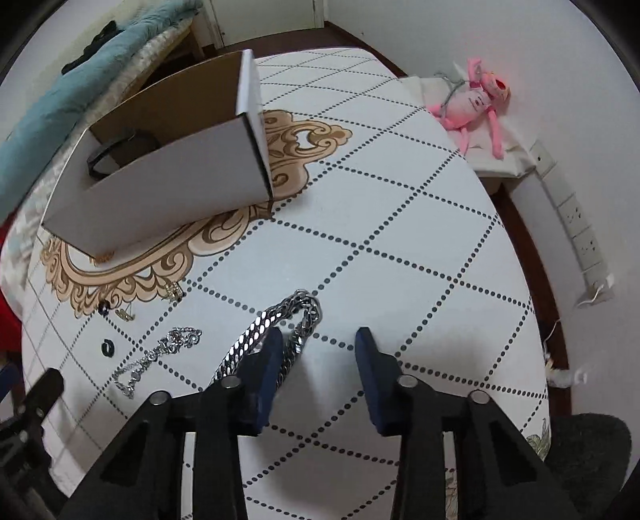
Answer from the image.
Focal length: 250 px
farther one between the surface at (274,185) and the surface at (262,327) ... the surface at (274,185)
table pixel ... (400,240)
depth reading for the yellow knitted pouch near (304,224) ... yellow knitted pouch not visible
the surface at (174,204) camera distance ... 0.130 meters
